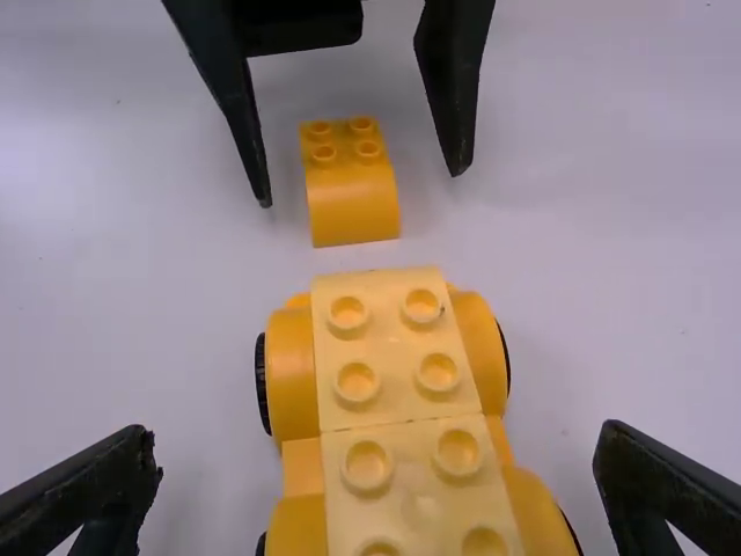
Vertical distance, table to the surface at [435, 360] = 4.1 cm
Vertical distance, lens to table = 12.3 cm
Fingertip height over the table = 2.7 cm
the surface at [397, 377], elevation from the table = 3.9 cm
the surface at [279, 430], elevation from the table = 2.4 cm
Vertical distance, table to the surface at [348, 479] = 4.2 cm
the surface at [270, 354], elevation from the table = 3.3 cm
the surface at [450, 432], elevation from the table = 4.1 cm
